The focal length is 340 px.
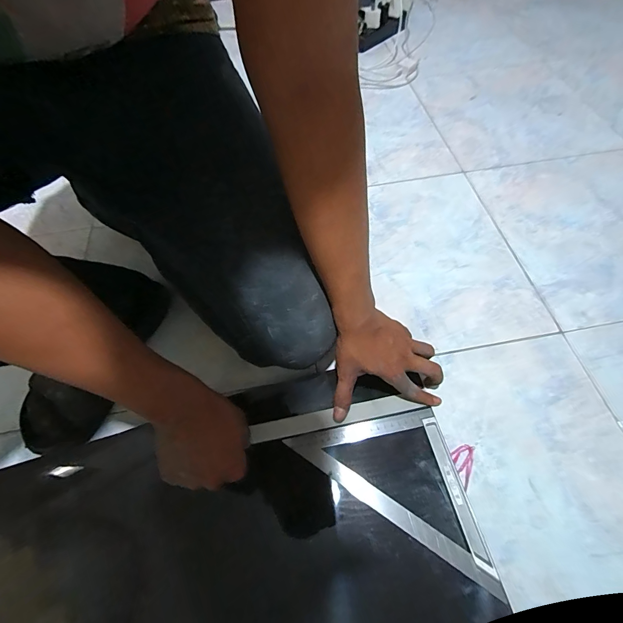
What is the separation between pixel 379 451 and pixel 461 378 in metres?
0.169

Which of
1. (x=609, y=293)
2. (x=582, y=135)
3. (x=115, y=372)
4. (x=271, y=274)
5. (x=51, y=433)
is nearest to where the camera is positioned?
(x=115, y=372)

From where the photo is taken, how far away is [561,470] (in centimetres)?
43.7

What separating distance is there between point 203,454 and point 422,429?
11.47 inches

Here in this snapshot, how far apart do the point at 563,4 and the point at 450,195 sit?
3.875 feet

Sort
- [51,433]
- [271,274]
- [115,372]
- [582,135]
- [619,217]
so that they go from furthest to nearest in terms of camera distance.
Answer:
[582,135] > [619,217] > [51,433] > [271,274] > [115,372]

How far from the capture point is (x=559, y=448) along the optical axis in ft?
1.475

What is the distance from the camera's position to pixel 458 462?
447 mm

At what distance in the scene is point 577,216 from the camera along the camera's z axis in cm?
66.8

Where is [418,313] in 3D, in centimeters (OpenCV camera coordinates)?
(17.9, 0.4, 56.2)

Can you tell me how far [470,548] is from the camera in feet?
1.262

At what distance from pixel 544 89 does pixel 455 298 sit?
2.436ft

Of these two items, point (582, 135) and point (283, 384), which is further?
point (582, 135)

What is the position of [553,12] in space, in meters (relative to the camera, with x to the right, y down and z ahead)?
(0.853, -1.054, 1.184)

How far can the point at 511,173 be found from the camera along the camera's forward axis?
2.434ft

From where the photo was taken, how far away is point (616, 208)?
66.2cm

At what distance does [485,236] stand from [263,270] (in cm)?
47.9

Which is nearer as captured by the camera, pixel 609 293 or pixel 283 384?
pixel 283 384

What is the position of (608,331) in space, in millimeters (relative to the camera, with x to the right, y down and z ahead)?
(478, 32, 541)

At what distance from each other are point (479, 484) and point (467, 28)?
1.357m

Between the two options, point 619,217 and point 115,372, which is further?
point 619,217

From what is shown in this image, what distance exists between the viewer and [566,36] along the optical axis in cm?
109.2

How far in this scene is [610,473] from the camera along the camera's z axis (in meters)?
0.431
